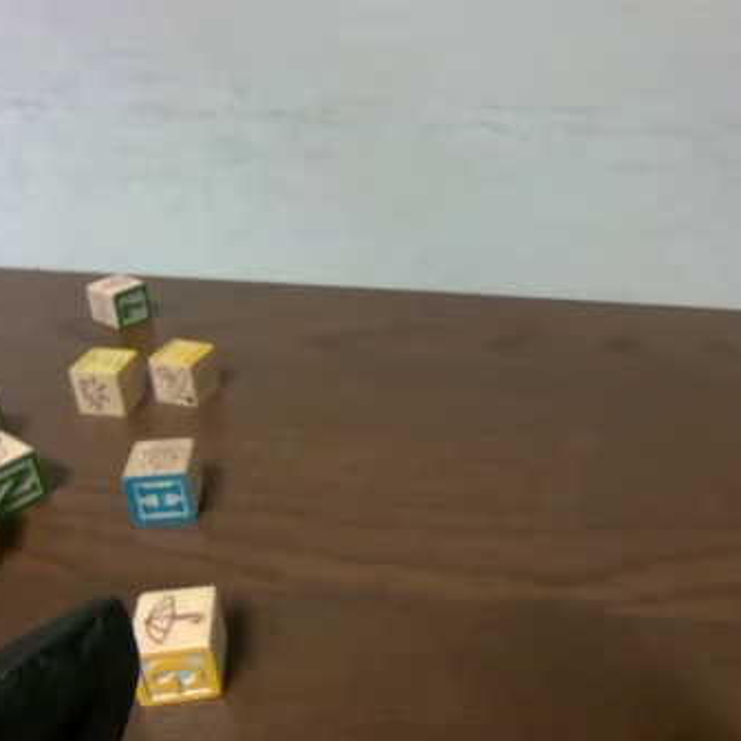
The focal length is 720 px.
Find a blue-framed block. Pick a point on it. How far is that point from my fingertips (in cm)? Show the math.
Where the fingertips would meet: pixel (472, 656), depth ≈ 9.5 cm
Blue-framed block: pixel (164, 506), depth ≈ 35.0 cm
Ahead = object depth − fingertip depth = 35.0 − 9.5 = 25.5 cm
Right of the fingertips ≈ -15.2 cm
Down from the fingertips ≈ 2.0 cm
Total distance = √(ahead² + right² + down²) = √(25.5² + (-15.2)² + 2.0²) = 29.8 cm
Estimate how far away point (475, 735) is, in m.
0.26
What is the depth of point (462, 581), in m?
0.33
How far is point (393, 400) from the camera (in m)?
0.47
